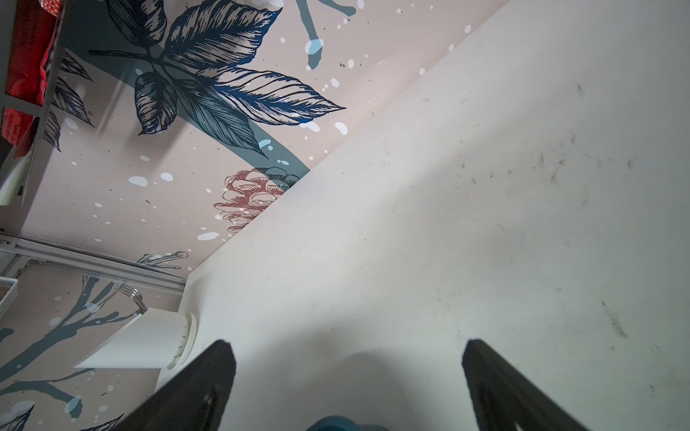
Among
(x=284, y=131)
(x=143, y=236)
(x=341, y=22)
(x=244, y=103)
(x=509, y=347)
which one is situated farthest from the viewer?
(x=143, y=236)

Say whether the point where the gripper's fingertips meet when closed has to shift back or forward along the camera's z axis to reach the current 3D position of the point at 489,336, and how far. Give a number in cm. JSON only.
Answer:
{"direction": "forward", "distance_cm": 10.7}

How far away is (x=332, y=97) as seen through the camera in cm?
43.0

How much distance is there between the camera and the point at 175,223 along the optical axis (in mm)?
619

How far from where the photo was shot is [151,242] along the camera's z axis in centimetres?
66.0

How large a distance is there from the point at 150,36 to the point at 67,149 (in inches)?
11.37

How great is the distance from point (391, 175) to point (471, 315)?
19.8 centimetres

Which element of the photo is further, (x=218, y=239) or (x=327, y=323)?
(x=218, y=239)

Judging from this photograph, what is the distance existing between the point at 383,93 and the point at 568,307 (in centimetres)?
37.4

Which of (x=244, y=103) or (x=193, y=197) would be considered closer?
(x=244, y=103)

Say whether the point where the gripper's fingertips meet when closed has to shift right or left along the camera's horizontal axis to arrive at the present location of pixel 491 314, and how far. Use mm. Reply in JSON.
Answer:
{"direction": "right", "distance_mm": 124}

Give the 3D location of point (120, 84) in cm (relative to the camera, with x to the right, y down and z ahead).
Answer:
(-36.2, -19.2, 38.7)

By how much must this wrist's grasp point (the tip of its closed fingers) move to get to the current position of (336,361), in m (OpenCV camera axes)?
(-0.012, 0.116, 0.195)

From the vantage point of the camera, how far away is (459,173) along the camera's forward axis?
280 mm

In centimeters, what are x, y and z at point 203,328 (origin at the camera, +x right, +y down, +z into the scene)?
(-33.2, 25.1, 56.1)

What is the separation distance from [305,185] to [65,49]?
392 millimetres

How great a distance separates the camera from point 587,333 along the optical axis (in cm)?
16.7

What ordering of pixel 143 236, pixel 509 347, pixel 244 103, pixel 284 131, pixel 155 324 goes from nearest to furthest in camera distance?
pixel 509 347 → pixel 244 103 → pixel 284 131 → pixel 155 324 → pixel 143 236

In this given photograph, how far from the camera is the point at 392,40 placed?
1.235 ft

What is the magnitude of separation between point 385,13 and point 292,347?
47.4 cm

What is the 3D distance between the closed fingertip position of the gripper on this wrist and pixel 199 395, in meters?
0.051

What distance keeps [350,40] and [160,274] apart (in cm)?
82.1

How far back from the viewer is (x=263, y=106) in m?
0.435

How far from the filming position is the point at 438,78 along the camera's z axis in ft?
1.207

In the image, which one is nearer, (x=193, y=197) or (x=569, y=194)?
(x=569, y=194)

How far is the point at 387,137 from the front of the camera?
391 mm

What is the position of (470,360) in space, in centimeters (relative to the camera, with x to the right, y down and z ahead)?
(4.7, 5.2, 9.1)
